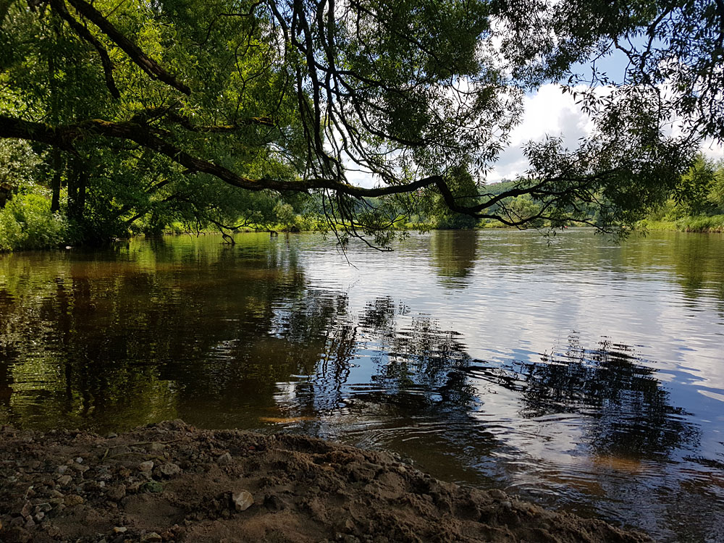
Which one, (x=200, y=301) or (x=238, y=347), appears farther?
(x=200, y=301)

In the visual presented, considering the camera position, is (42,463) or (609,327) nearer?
(42,463)

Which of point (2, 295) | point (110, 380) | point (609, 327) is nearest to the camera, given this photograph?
point (110, 380)

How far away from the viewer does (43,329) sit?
10.9 meters

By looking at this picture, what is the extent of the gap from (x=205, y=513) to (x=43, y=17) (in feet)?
29.2

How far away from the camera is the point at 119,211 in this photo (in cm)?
3450

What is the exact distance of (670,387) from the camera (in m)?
7.89

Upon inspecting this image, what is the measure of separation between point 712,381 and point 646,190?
3412 millimetres

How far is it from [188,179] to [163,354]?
75.0 ft

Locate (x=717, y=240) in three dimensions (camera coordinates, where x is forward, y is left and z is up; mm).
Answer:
(47719, -35047, 3102)

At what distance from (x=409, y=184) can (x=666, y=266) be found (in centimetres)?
2234

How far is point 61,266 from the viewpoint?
904 inches

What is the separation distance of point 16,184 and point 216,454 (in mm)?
30484

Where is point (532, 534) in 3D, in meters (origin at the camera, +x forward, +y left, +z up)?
(3.39, -1.19, -1.84)

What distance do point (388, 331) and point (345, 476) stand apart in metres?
7.76

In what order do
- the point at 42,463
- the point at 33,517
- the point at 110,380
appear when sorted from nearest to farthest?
the point at 33,517 < the point at 42,463 < the point at 110,380

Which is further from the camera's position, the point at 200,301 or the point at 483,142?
the point at 200,301

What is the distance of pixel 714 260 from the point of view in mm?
27547

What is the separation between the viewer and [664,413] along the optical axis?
6.84 m

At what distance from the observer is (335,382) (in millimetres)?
7844

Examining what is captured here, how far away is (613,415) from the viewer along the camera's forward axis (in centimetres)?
677

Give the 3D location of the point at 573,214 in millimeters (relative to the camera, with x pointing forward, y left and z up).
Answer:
(8750, -3824, 1026)

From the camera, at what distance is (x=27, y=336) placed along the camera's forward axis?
405 inches
